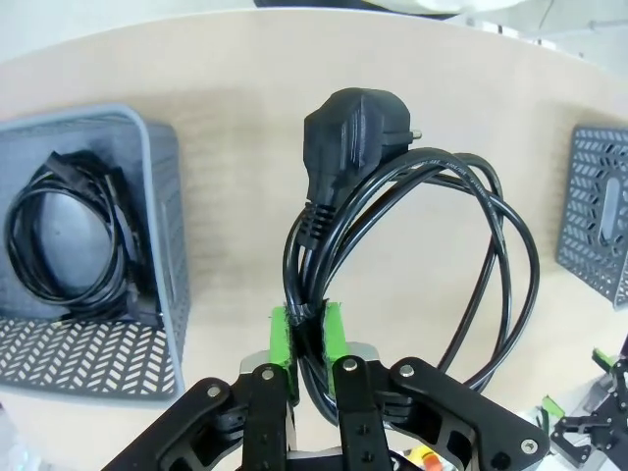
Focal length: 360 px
Q: depth of the surface at (536, 70)
A: Along the camera's viewing axis, the surface at (536, 70) is 335 mm out.
Q: what's the real distance the surface at (563, 187) to the surface at (273, 399)
A: Taking depth into account, the surface at (563, 187) and the surface at (273, 399) are 470 mm apart.
Q: The surface at (273, 399) is how far from the camera?
A: In camera coordinates, the surface at (273, 399) has a depth of 92 mm.
Q: The surface at (412, 380) and the surface at (196, 261): distance?
A: The straight-line distance between the surface at (412, 380) and the surface at (196, 261) is 287 mm.
Q: Are the camera and the surface at (196, 261) separated by more than 500 mm?
A: no
Q: What's the distance from my viewpoint to the surface at (483, 155)?
A: From the look of it, the surface at (483, 155) is 358 mm from the camera.
Q: Does the surface at (563, 187) lie farther from the camera than the surface at (577, 345)?
A: no
